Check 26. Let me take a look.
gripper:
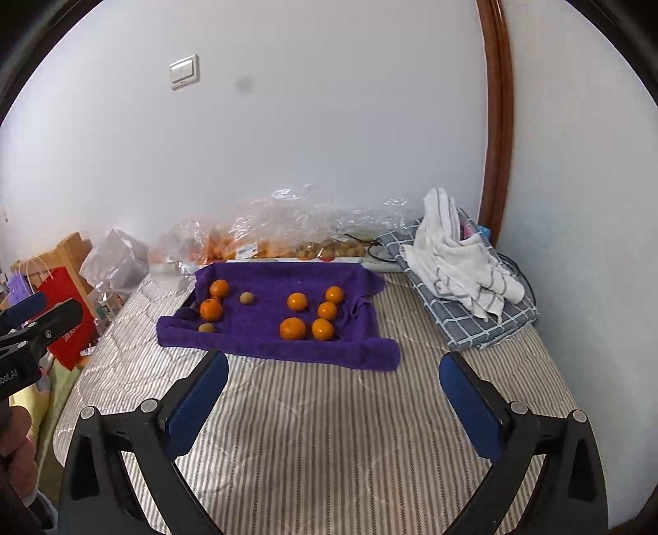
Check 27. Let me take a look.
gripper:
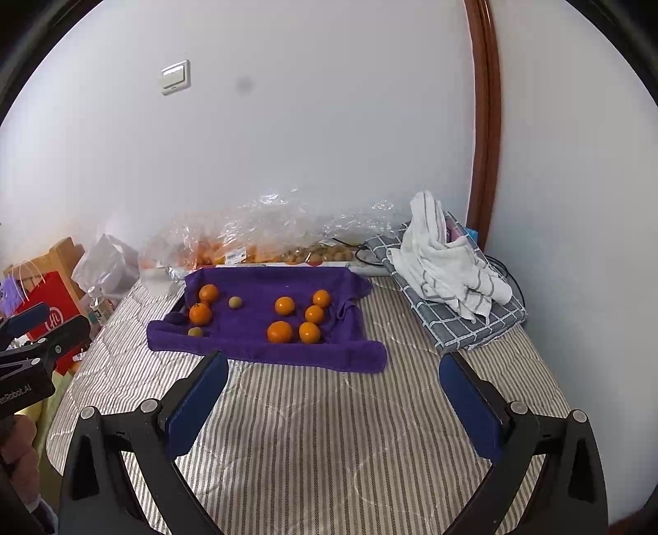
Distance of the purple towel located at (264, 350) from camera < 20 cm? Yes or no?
No
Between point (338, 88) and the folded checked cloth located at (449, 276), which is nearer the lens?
The folded checked cloth located at (449, 276)
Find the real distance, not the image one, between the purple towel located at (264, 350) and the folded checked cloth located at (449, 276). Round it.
32 cm
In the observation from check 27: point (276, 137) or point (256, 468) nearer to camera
Point (256, 468)
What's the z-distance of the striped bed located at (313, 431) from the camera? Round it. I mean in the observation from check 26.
26 cm
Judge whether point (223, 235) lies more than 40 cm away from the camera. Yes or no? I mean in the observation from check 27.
Yes
